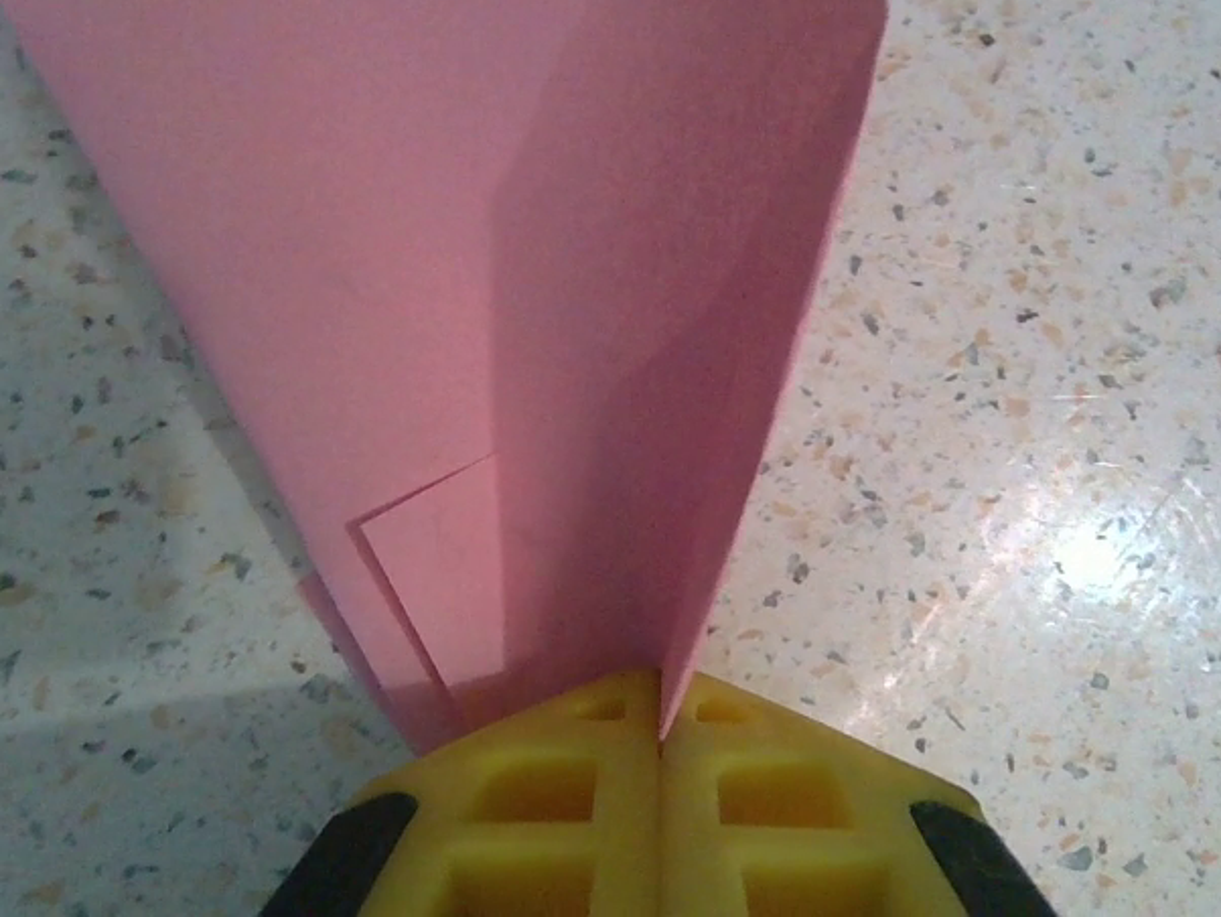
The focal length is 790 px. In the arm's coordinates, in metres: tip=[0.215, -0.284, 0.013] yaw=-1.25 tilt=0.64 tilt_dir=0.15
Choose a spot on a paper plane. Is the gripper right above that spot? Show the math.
Paper plane: pixel (487, 246)
Going straight down, the gripper lands at: (656, 713)
Offset right in the image ≈ -0.021 m
Offset up in the image ≈ 0.054 m
Image right, in the arm's axes = (cos(yaw), sin(yaw)) = (cos(-1.25), sin(-1.25)) = (0.315, -0.949)
Image up, in the arm's axes = (-sin(yaw), cos(yaw)) = (0.949, 0.315)
Move = offset right · image right + offset up · image up = -0.021 · (0.315, -0.949) + 0.054 · (0.949, 0.315) = (0.045, 0.037) m
Goal = tip + move = (0.215, -0.284) + (0.045, 0.037) = (0.260, -0.247) m
Length of the move = √(0.045² + 0.037²) = 0.058 m
Lined up (within 0.02 m)? 0.058 ≥ 0.02, so no
